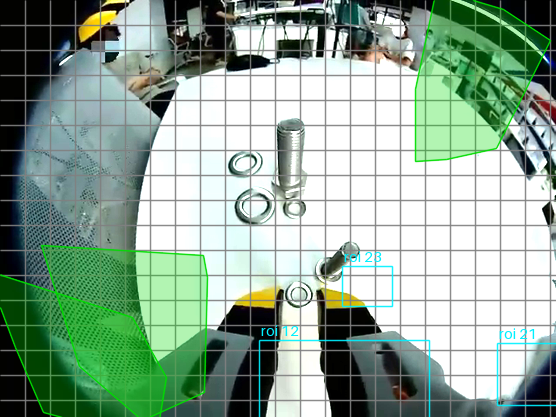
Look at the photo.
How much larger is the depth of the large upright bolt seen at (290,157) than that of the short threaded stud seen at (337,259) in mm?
around 36 mm
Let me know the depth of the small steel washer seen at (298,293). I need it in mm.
around 123 mm
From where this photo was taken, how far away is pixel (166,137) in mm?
around 219 mm
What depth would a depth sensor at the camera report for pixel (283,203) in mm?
around 160 mm
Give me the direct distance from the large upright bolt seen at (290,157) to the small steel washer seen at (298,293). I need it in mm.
around 99 mm
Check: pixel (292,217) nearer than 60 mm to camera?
no
